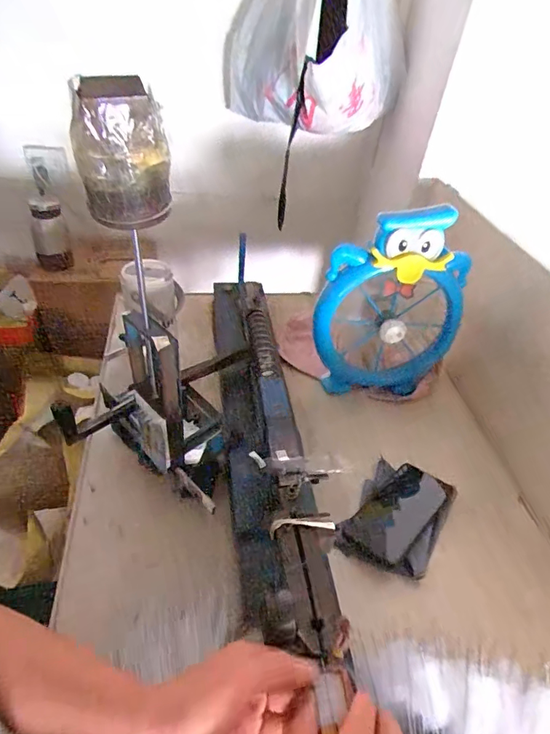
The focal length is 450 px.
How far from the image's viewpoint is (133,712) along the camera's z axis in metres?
0.278

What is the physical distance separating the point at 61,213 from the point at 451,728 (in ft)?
3.833

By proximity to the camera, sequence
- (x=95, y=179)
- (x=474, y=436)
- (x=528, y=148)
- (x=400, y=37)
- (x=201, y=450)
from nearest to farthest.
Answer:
(x=95, y=179) → (x=201, y=450) → (x=474, y=436) → (x=400, y=37) → (x=528, y=148)

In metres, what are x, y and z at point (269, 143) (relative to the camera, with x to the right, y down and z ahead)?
(-0.012, -0.520, 1.055)

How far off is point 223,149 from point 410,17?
45.7 cm

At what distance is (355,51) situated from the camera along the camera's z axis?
2.482 feet

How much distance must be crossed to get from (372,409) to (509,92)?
0.691 meters

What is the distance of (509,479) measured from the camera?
66.1 centimetres

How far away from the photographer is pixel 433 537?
0.573 meters

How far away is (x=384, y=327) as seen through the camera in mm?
686

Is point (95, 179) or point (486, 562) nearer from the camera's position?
point (95, 179)

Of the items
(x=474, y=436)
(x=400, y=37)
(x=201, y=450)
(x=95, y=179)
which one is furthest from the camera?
(x=400, y=37)

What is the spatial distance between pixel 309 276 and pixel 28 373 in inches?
33.41

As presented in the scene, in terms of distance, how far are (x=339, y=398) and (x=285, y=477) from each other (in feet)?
1.117

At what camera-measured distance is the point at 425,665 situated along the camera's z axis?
380mm

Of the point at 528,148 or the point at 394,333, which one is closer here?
the point at 394,333

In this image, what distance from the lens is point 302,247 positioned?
4.471 ft

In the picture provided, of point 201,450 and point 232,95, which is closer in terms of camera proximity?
point 201,450

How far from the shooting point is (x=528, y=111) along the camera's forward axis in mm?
953

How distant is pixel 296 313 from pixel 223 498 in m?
0.447

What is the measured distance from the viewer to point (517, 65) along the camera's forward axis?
0.848 meters

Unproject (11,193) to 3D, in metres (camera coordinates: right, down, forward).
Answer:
(-0.617, -0.406, 1.061)

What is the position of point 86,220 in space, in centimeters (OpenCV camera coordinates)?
(-48.8, -38.0, 117.1)
